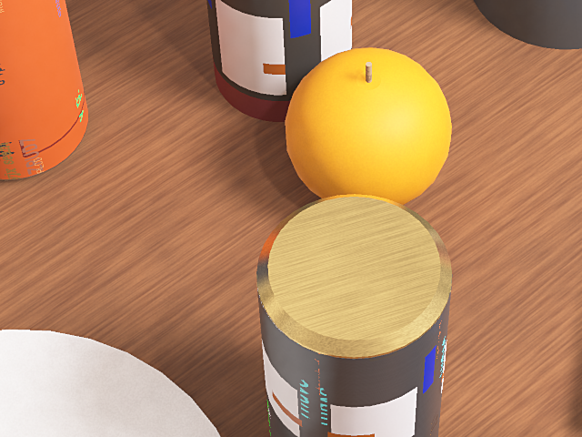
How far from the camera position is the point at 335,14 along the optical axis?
698mm

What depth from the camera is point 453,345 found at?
2.193 ft

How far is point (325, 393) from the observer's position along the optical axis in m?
0.55

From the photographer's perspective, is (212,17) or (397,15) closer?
(212,17)

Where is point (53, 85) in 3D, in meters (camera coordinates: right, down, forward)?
(-0.100, -0.056, 0.687)

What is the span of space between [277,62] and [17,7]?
12.2cm

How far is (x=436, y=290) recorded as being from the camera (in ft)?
1.77

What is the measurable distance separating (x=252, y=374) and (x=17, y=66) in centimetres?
15.8

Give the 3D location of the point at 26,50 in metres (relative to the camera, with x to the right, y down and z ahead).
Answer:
(-0.107, -0.068, 0.660)

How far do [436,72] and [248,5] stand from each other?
0.377ft

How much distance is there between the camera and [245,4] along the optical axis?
2.232 ft

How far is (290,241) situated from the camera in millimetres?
552

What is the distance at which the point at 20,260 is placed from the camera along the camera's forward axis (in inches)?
27.55

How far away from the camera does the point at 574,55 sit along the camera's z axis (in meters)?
0.76

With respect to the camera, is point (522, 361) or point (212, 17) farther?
point (212, 17)

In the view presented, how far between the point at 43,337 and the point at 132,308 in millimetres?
44

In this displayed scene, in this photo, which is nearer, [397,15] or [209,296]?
[209,296]
